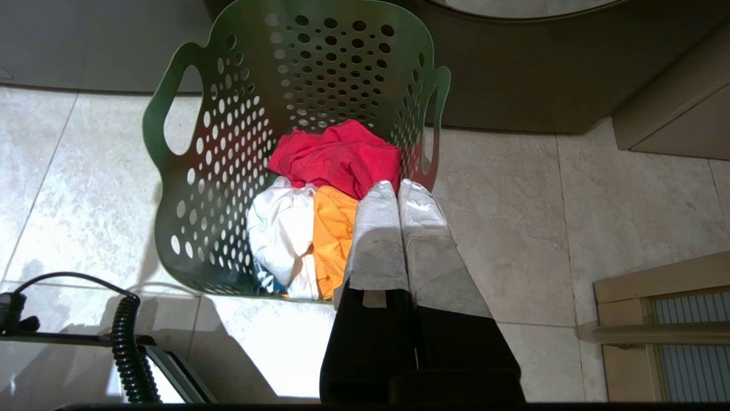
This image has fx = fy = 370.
Find the distance between the spot at pixel <704, 197> and the camera.
(a) 0.369 m
(b) 0.761 m
(b)
Tell which is farther away: the basket at <228, 149> or the spot at pixel <301, 326>.
(a) the spot at pixel <301, 326>
(b) the basket at <228, 149>
(a)
How far does the camera sit from the clothes at <336, 166>?
(a) 0.125 m
(b) 0.267 m
(c) 1.230 m
(d) 0.574 m
(d)
